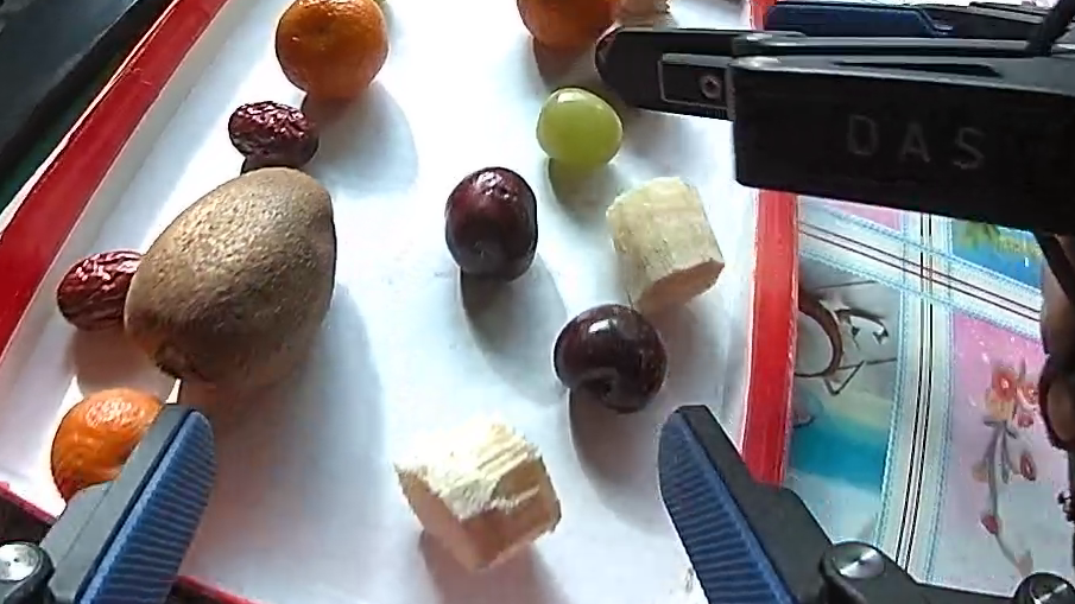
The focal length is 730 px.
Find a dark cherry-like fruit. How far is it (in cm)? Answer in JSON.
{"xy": [612, 357], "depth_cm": 16.4}
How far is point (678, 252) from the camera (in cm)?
17.9
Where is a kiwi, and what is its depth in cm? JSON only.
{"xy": [229, 298], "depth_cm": 15.2}
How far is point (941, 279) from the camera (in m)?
0.20
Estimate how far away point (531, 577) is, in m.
0.15
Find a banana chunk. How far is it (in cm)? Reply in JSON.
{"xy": [665, 245], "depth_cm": 18.0}
